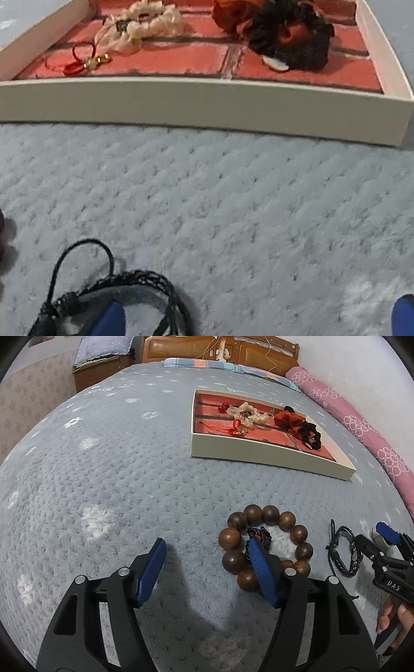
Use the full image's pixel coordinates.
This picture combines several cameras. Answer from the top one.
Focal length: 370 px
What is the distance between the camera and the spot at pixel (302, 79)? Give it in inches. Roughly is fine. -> 10 inches
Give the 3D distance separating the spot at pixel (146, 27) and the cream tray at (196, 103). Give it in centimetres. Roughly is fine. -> 14 centimetres
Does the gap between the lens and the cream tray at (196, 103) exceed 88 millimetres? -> Yes
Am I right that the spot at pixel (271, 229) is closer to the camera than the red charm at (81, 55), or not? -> Yes
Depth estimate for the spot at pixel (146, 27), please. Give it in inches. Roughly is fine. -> 12 inches
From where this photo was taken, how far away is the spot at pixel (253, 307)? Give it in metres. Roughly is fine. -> 0.14 metres
